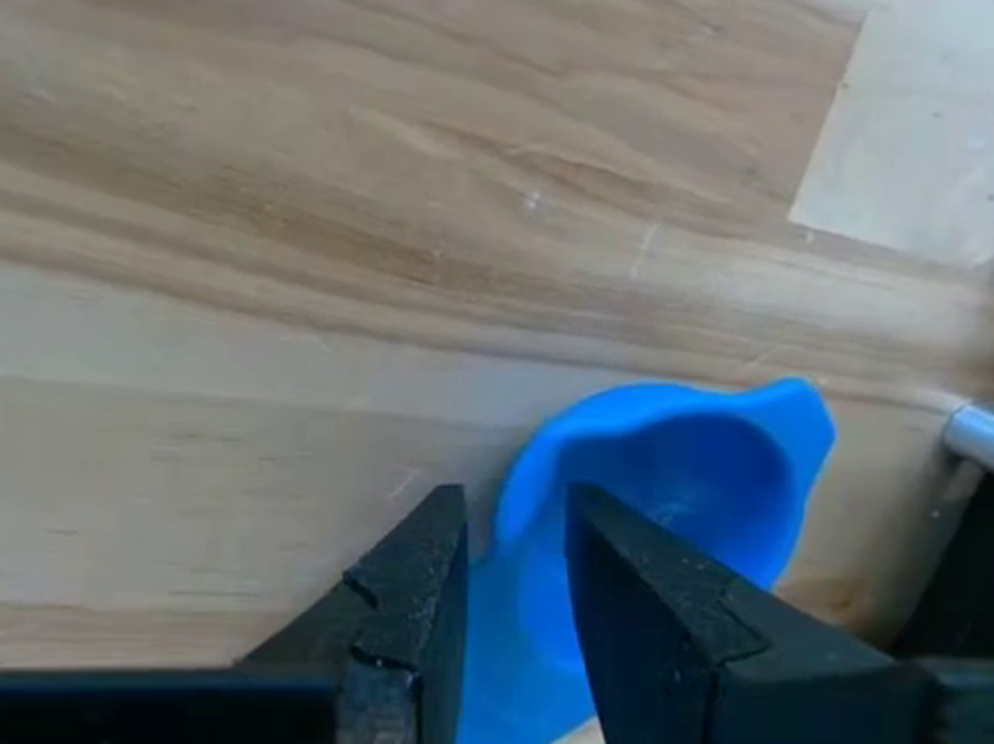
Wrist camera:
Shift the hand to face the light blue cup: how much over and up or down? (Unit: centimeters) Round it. Right by 3 centimetres / up by 0 centimetres.
